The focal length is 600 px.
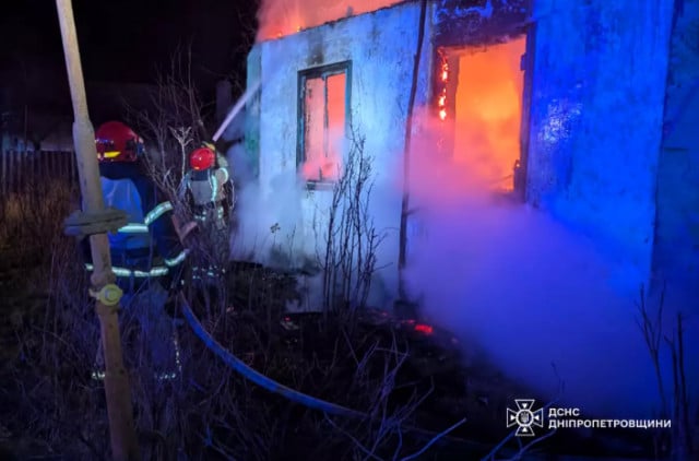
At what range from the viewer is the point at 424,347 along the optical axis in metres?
5.41

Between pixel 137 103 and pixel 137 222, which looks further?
pixel 137 103

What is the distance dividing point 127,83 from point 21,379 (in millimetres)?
18170

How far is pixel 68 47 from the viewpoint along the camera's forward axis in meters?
2.44

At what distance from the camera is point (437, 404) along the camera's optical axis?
4316mm

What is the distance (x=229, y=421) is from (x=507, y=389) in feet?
7.35

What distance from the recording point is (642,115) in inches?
179

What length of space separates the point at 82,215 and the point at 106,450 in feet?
4.48

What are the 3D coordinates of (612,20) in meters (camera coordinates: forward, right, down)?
(4.78, 2.09, -1.67)

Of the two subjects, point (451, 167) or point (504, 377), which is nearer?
point (504, 377)

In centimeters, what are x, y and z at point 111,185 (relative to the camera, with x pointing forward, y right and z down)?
(418, -165, -32)

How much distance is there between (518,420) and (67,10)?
3547 mm

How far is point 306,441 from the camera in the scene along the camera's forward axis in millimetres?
3617

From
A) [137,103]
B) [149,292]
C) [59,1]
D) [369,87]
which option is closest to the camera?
[59,1]

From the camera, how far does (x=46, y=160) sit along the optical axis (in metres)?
12.7

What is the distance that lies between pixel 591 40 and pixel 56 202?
725 centimetres

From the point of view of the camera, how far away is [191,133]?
820 cm

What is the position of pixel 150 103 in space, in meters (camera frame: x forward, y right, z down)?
(20.02, -6.64, -4.24)

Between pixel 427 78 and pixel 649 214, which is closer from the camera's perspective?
pixel 649 214

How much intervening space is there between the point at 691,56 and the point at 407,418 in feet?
10.7

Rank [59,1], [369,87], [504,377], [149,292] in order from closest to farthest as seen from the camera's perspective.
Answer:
[59,1] → [149,292] → [504,377] → [369,87]

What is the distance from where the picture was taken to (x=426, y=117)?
260 inches

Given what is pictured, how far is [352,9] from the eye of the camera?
314 inches
